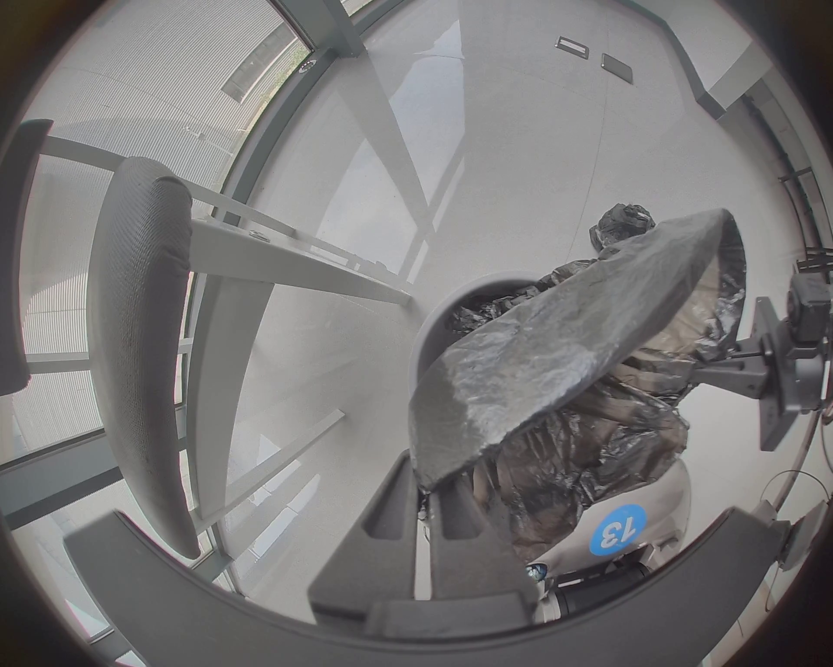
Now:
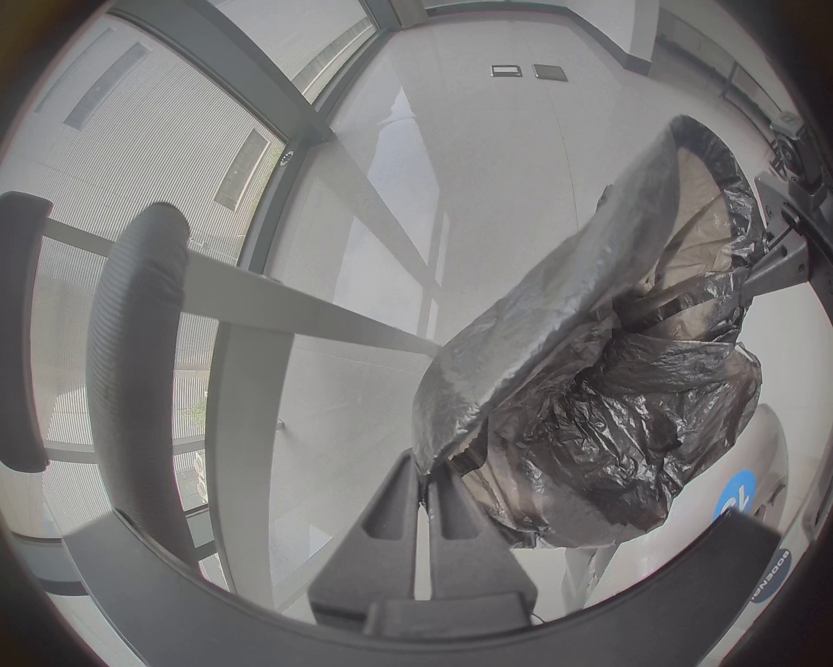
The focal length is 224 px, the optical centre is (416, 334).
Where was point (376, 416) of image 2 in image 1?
[340, 344]
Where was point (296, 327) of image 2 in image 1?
[279, 273]
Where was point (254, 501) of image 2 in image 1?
[225, 412]
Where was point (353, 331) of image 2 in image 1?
[331, 278]
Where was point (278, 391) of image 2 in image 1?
[256, 325]
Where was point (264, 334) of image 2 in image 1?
[250, 278]
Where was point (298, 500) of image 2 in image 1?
[256, 408]
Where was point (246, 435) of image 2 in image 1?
[226, 359]
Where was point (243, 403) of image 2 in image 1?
[226, 334]
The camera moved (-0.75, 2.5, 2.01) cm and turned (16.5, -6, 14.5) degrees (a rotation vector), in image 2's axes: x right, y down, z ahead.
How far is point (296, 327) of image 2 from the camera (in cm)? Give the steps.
In image 1: (279, 273)
Lens distortion: too large to triangulate
Depth by eye ≈ 11.9 cm
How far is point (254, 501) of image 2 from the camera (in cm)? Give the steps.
In image 1: (225, 412)
Lens distortion: too large to triangulate
Depth by eye ≈ 10.2 cm
